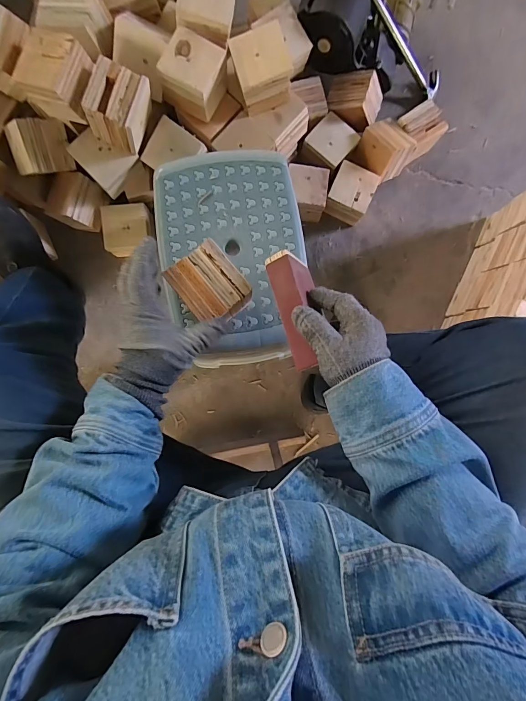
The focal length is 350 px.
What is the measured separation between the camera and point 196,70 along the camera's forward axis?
1.996ft

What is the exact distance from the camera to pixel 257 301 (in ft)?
1.747

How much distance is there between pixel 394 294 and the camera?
2.774ft

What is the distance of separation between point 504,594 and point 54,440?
419 millimetres

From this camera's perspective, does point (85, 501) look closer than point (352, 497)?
Yes

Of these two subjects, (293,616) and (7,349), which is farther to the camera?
(7,349)

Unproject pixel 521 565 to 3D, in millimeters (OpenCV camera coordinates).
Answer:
(212, 177, 284)

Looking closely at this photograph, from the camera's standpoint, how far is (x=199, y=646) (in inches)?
7.33

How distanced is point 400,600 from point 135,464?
0.850 ft

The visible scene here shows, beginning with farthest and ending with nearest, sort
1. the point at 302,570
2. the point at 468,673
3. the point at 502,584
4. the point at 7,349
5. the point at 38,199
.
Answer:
the point at 38,199
the point at 7,349
the point at 502,584
the point at 302,570
the point at 468,673

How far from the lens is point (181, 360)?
1.237 ft

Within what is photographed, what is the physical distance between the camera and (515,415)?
349 millimetres

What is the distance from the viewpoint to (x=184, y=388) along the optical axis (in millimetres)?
824

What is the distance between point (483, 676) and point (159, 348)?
33.6 centimetres

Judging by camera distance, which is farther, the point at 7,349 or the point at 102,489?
the point at 7,349

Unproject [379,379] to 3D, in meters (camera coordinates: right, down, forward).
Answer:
(0.116, 0.029, 0.346)

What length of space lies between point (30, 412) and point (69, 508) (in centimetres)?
12.8

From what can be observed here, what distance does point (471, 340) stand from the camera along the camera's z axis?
16.49 inches

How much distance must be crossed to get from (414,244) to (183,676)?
3.004 ft

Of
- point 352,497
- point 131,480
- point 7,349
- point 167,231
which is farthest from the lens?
point 167,231

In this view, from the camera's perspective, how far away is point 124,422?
1.150 feet

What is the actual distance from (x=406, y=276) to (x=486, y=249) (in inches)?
7.08

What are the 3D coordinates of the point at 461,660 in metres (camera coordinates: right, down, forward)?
(0.097, 0.152, 0.170)
